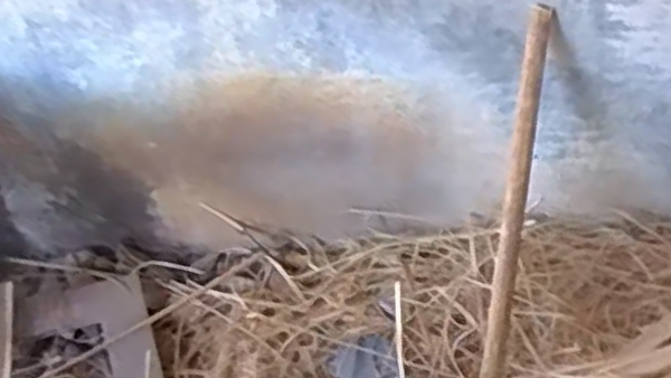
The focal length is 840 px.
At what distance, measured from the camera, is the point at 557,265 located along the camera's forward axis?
1.169m

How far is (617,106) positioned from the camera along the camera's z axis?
1.042 m

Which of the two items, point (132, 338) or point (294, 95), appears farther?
point (132, 338)

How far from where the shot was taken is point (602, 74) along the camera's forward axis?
39.67 inches

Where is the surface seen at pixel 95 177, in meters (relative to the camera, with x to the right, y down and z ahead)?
(-0.346, -0.017, 1.226)

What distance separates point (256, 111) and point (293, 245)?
277 millimetres

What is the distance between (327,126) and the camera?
1107 mm

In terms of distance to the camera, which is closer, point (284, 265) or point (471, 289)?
point (471, 289)

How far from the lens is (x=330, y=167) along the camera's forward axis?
1168 mm

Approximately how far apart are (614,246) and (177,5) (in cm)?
67.6

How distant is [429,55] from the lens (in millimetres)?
1005

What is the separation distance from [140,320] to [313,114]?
0.399 meters

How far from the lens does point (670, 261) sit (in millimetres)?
1150

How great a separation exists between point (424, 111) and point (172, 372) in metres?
0.512

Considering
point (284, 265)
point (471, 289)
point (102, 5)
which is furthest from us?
point (284, 265)

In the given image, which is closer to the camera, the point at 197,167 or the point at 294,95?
the point at 294,95

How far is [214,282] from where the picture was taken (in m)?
1.257

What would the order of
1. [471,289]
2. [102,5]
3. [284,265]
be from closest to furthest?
1. [102,5]
2. [471,289]
3. [284,265]

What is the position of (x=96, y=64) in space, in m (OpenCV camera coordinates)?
(-0.300, -0.157, 1.069)

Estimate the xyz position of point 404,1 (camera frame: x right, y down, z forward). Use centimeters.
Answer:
(7.8, -21.3, 94.9)

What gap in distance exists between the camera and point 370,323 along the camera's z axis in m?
1.154

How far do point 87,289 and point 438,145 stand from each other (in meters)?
0.548

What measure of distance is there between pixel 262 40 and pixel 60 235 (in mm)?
525
